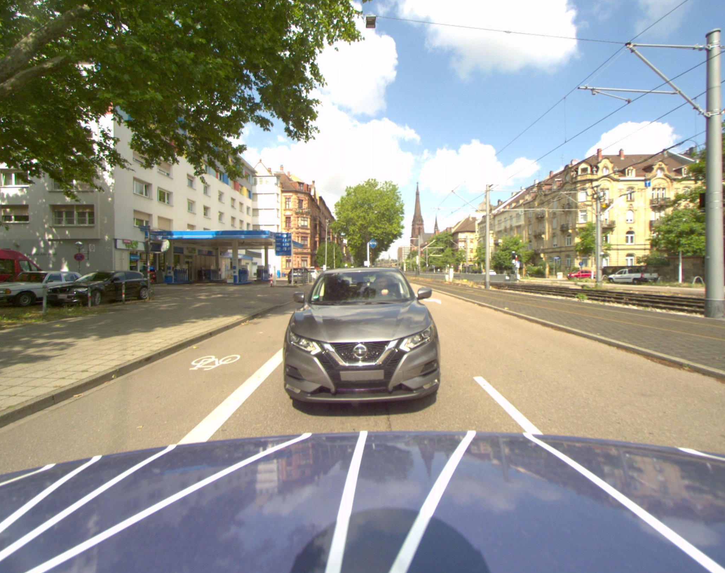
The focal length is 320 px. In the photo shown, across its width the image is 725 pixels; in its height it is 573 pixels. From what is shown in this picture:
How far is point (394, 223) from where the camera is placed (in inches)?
2566

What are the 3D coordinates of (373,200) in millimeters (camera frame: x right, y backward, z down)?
(2223, -60707, -16514)

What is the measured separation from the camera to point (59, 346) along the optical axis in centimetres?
681

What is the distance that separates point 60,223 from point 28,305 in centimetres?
1726

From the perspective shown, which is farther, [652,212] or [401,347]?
[652,212]

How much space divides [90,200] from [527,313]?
1214 inches

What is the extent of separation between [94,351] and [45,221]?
27296mm

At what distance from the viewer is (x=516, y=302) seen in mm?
13685

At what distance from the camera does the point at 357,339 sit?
10.9 ft

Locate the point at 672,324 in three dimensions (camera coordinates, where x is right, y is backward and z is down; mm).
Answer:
(7934, -8149, 962)

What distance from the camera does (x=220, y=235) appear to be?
2823cm

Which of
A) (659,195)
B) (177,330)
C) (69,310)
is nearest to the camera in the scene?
(177,330)

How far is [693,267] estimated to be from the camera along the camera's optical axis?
28887 millimetres

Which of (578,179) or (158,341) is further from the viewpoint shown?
(578,179)

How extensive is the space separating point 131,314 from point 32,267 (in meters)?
8.80

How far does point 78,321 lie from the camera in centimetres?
958

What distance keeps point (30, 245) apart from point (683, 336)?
3757 centimetres

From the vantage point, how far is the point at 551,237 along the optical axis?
6084cm

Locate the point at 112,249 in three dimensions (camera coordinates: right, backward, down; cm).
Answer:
(-1949, -2493, -288)

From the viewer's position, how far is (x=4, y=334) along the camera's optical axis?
7.77 m

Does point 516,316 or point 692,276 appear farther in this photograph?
point 692,276

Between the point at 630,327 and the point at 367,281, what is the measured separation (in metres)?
7.11

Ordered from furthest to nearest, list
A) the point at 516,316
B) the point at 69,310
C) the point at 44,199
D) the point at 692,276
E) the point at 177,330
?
the point at 692,276 → the point at 44,199 → the point at 69,310 → the point at 516,316 → the point at 177,330
